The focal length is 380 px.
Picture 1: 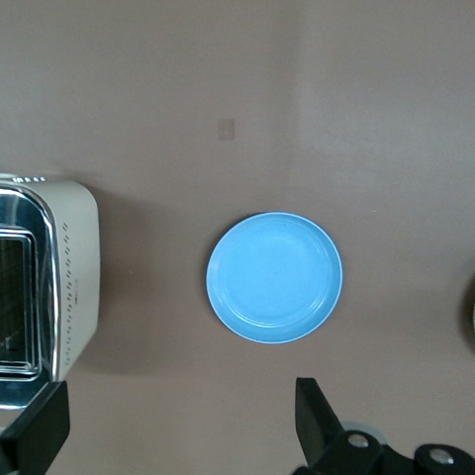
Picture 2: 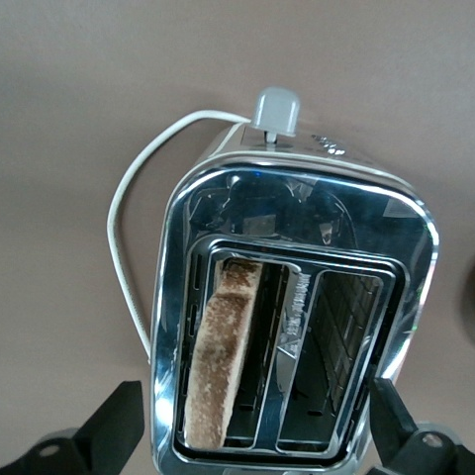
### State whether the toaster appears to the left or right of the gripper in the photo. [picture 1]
left

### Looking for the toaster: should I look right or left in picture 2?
right

